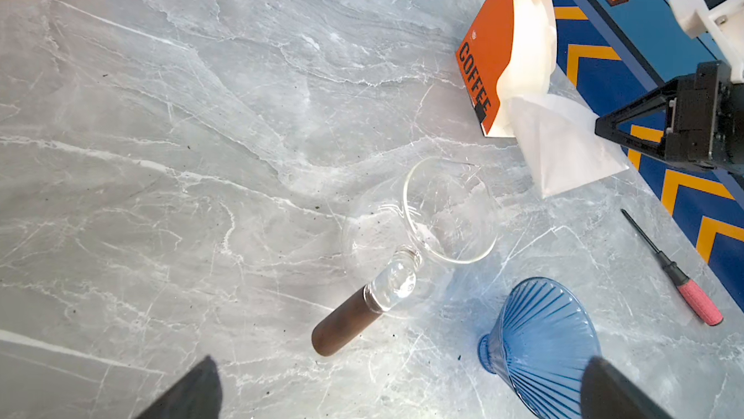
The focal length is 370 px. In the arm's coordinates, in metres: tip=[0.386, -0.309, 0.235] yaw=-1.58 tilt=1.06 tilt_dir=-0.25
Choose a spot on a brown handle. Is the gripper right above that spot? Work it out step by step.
Brown handle: at (347, 323)
Spot straight below the gripper: (283, 402)
Offset right in the image ≈ 0.026 m
Offset up in the image ≈ 0.040 m
Image right, in the arm's axes = (cos(yaw), sin(yaw)) = (cos(-1.58), sin(-1.58)) = (-0.009, -1.000)
Image up, in the arm's axes = (-sin(yaw), cos(yaw)) = (1.000, -0.009)
Move = offset right × image right + offset up × image up = 0.026 × (-0.009, -1.000) + 0.040 × (1.000, -0.009) = (0.040, -0.026) m
New position = tip + move = (0.386, -0.309) + (0.040, -0.026) = (0.426, -0.335) m
Length of the move = √(0.040² + (-0.026)²) = 0.048 m
Lined up (within 0.02 m)? 0.048 ≥ 0.02, so no
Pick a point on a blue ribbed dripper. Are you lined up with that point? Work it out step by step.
Blue ribbed dripper: at (548, 347)
Spot straight below the gripper: (283, 402)
Offset right in the image ≈ 0.199 m
Offset up in the image ≈ 0.034 m
Image right, in the arm's axes = (cos(yaw), sin(yaw)) = (cos(-1.58), sin(-1.58)) = (-0.009, -1.000)
Image up, in the arm's axes = (-sin(yaw), cos(yaw)) = (1.000, -0.009)
Move = offset right × image right + offset up × image up = 0.199 × (-0.009, -1.000) + 0.034 × (1.000, -0.009) = (0.032, -0.199) m
New position = tip + move = (0.386, -0.309) + (0.032, -0.199) = (0.418, -0.508) m
Length of the move = √(0.032² + (-0.199)²) = 0.202 m
Lined up (within 0.02 m)? 0.202 ≥ 0.02, so no
